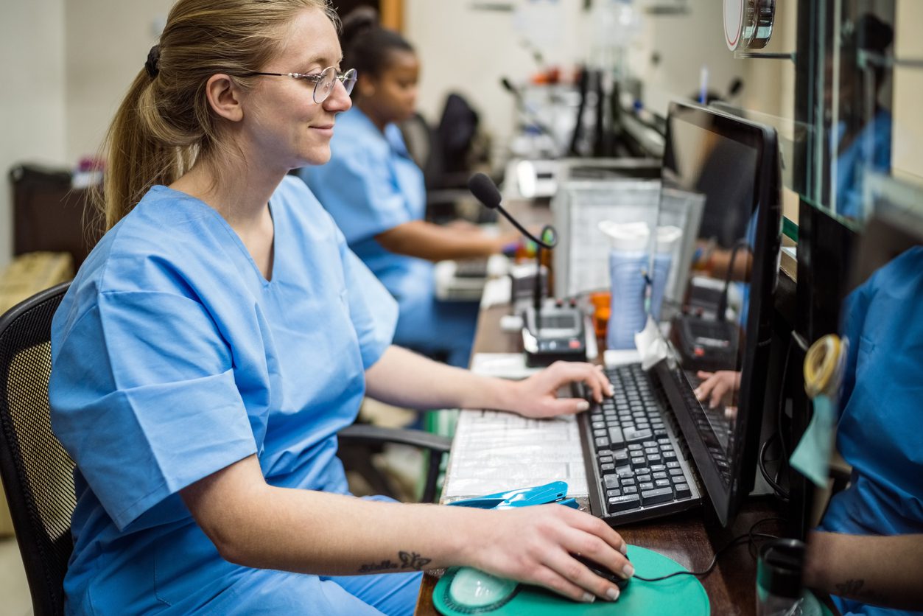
the light blue sleeve @ (145, 398) - width	0.20 m
distance the white paper document @ (513, 455) to the light blue sleeve @ (145, 398)	0.44 m
the mouse cable @ (719, 553) ↔ the microphone on gooseneck stand @ (557, 315) distance	0.65 m
more distant: the microphone on gooseneck stand @ (557, 315) or the black computer keyboard @ (635, 452)	The microphone on gooseneck stand
